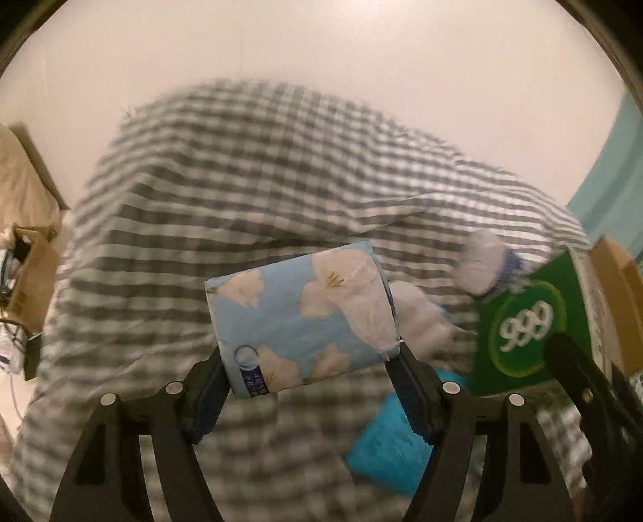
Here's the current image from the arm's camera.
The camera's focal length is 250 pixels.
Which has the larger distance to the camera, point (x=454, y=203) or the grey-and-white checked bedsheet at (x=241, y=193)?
point (x=454, y=203)

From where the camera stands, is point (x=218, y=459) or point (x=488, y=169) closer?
point (x=218, y=459)

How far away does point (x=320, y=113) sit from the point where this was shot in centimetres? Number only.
21.4

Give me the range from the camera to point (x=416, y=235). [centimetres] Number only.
22.6

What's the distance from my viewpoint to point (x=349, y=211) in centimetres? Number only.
21.2

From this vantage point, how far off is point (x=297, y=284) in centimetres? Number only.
10.1

